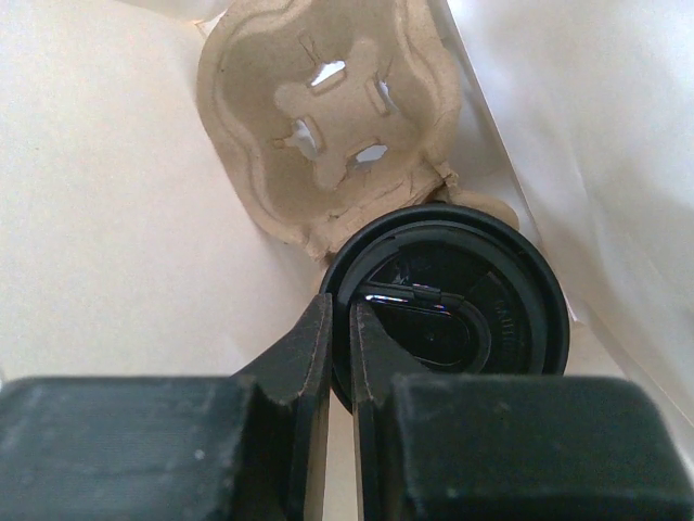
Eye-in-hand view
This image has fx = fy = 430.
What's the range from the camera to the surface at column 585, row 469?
30 mm.
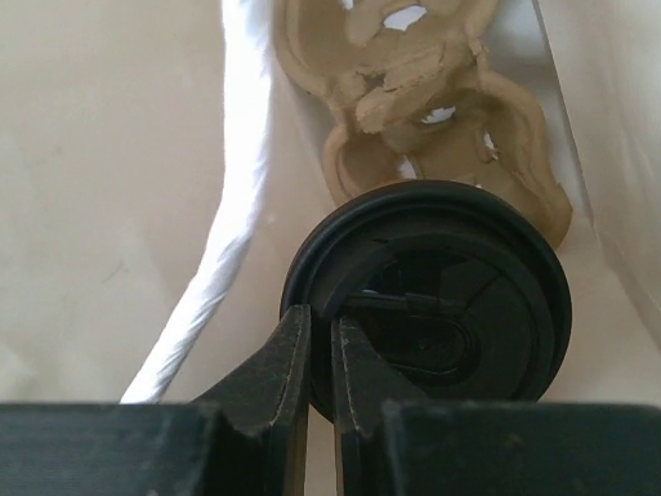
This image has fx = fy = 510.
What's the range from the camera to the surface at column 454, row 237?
138 mm.
